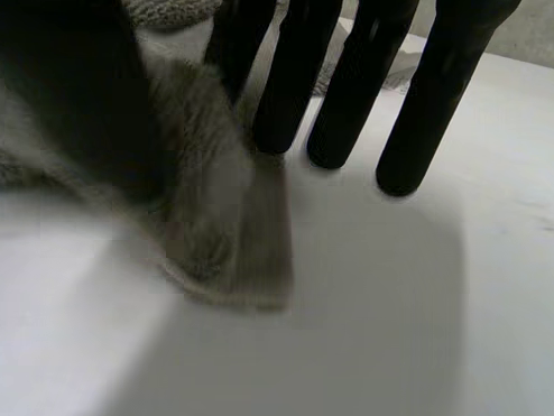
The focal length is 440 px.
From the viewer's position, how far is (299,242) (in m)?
0.138

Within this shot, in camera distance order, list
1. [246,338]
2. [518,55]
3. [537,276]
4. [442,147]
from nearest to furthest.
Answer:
1. [246,338]
2. [537,276]
3. [442,147]
4. [518,55]

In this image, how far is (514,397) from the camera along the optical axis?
0.108 metres

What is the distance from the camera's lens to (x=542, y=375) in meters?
0.115

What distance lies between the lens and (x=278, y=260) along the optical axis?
5.02 inches

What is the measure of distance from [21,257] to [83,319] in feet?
0.088

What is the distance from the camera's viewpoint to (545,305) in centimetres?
13.7

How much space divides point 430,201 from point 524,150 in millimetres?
102

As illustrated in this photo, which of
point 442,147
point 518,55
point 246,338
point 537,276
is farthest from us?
point 518,55

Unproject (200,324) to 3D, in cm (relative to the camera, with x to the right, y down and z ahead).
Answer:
(-1.8, 2.8, 10.5)

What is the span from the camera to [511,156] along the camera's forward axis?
23.0 centimetres

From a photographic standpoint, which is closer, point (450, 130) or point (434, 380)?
point (434, 380)

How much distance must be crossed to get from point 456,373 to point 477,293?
3.5 cm

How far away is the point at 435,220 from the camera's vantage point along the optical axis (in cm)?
16.5

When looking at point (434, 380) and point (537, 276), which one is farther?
point (537, 276)

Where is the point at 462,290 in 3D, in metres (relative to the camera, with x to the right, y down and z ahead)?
(0.056, 0.025, 0.136)

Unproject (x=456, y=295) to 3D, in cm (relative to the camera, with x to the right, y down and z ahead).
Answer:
(5.3, 2.6, 13.3)

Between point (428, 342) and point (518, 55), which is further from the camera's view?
point (518, 55)

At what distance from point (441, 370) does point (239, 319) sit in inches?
1.99

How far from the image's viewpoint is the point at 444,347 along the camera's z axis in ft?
0.380

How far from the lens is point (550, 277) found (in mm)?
150

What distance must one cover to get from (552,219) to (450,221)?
50mm

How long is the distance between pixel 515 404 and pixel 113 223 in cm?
11.2
